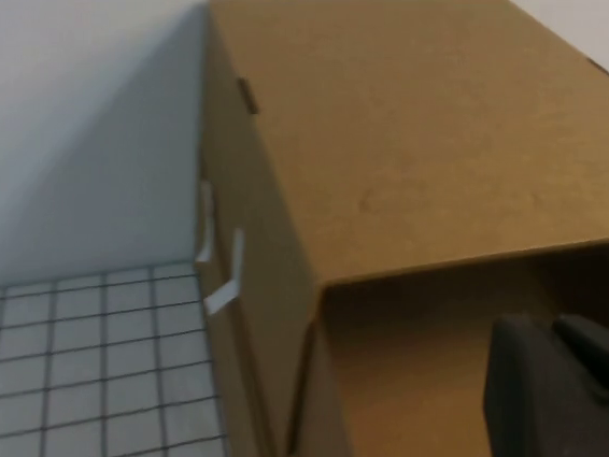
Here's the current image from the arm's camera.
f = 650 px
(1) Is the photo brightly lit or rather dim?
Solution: The photo is rather dim.
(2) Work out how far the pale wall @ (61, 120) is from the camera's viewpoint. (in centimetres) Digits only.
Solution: 60.2
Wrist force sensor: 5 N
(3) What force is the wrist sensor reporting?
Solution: The wrist force sensor reports 5 N.
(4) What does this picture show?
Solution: It shows a brown, box-like object with an open front beside a white tiled surface and a pale wall, with a dark shape at the lower right.
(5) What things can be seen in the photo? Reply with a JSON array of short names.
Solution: ["brown box-like object", "pale wall", "white tiled surface", "dark shape at the lower right edge"]
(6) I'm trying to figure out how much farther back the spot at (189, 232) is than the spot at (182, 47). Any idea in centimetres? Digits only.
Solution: 13.7
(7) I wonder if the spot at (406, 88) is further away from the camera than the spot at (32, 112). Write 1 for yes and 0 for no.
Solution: 0
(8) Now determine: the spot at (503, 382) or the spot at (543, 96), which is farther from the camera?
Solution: spot at (543, 96)
